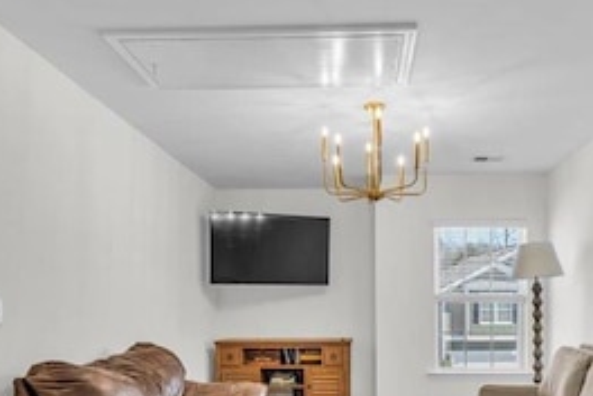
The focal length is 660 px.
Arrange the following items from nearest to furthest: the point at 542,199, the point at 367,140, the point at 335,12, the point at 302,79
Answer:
the point at 335,12 < the point at 302,79 < the point at 367,140 < the point at 542,199

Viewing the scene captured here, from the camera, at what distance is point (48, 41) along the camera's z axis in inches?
133

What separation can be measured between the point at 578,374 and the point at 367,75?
2.45m

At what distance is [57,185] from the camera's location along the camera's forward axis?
3696 millimetres

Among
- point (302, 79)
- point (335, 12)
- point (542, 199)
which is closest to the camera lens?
point (335, 12)

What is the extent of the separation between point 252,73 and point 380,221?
131 inches

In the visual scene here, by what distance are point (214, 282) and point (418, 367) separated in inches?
89.9

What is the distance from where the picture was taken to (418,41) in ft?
10.6

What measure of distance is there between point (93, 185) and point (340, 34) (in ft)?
6.26

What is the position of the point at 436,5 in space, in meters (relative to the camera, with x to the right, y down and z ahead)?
(0.59, -0.77, 2.85)

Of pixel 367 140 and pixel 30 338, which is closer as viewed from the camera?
pixel 30 338

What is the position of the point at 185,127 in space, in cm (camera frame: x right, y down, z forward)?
(-76, -46, 483)

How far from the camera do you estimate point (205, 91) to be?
4025mm

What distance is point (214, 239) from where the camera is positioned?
6.95 m

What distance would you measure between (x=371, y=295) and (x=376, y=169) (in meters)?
3.46

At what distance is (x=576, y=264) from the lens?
5342 millimetres

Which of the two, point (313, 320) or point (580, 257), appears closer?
point (580, 257)

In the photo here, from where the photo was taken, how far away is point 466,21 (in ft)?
9.80

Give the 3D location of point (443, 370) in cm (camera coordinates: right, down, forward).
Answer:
(145, 169, 622)

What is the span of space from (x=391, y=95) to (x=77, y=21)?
1762 mm

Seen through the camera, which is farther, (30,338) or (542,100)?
(542,100)

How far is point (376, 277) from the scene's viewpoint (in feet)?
21.2

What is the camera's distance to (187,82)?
12.1 feet
